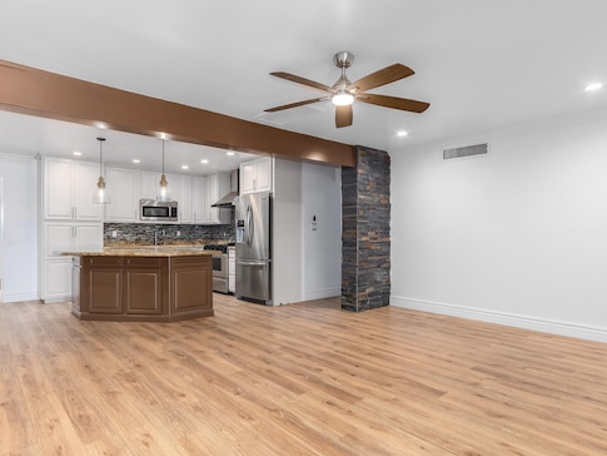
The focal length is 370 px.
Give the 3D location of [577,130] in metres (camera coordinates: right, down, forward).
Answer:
(3.25, -1.15, 4.55)

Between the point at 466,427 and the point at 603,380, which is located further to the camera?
the point at 603,380

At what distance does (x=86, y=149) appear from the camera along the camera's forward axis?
599cm

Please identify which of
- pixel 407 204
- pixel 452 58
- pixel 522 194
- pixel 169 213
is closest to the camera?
pixel 452 58

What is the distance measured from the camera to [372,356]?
12.4 ft

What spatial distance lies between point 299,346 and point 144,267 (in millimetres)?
2467

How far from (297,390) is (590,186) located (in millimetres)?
4128

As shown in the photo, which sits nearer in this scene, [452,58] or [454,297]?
[452,58]

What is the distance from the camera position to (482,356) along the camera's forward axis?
380 centimetres

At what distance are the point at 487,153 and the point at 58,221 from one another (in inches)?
281

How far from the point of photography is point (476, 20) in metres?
2.49

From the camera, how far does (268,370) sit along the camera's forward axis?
336cm

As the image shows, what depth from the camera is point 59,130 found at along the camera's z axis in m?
4.91

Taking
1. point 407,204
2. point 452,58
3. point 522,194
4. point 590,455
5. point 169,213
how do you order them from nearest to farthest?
point 590,455, point 452,58, point 522,194, point 407,204, point 169,213

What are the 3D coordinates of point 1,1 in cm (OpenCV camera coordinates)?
(-182, -136, 220)

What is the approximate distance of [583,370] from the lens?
347 centimetres

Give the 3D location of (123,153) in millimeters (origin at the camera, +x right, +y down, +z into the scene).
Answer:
(-3065, -1262, 6244)

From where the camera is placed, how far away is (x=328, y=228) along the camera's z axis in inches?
280

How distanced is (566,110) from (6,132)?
714 cm

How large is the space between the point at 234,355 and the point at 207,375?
552 millimetres

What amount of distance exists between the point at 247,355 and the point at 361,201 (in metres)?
3.13

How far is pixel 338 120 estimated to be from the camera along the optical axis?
10.6 ft

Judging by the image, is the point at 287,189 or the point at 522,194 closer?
the point at 522,194
